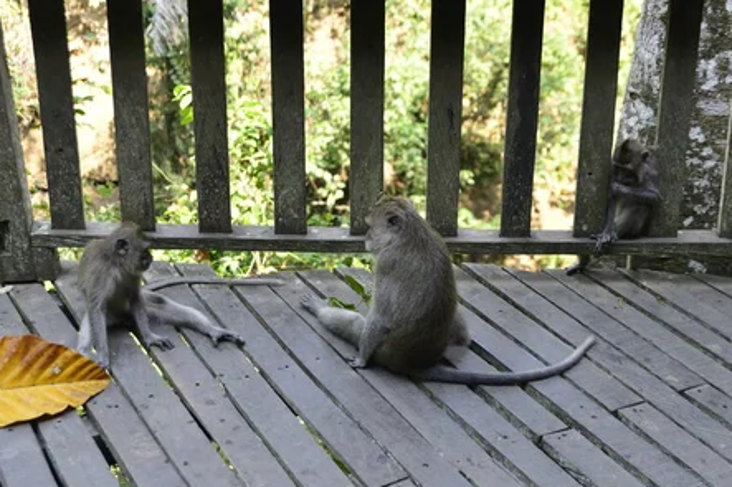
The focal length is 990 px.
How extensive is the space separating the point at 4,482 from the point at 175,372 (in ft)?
2.51

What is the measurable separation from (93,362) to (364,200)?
1.27m

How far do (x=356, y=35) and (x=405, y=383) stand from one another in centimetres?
137

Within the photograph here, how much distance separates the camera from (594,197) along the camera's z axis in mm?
4177

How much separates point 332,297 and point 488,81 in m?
8.16

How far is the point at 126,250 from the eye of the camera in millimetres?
3719

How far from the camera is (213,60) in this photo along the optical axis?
3.87 meters

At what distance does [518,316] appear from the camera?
4048mm

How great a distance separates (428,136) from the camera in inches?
160

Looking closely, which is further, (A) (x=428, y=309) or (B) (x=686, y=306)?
(B) (x=686, y=306)

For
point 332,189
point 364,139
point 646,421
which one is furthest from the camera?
point 332,189

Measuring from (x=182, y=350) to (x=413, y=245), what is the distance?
3.16ft

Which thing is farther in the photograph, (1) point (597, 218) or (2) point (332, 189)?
(2) point (332, 189)

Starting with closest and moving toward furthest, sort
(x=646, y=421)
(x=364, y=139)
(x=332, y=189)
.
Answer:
1. (x=646, y=421)
2. (x=364, y=139)
3. (x=332, y=189)

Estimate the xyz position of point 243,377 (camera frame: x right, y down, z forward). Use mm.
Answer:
(-434, 474, 3538)

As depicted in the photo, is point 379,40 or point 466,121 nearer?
point 379,40

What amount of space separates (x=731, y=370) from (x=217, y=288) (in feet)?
6.77

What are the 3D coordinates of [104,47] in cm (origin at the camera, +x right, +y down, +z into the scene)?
(-330, -248, 1247)

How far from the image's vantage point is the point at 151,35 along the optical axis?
11075 millimetres

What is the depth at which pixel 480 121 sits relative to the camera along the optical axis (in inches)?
489

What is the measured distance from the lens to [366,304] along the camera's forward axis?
4119mm

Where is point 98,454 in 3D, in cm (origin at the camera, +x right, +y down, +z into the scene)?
(-83, 65, 310)

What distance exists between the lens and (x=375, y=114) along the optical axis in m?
3.98
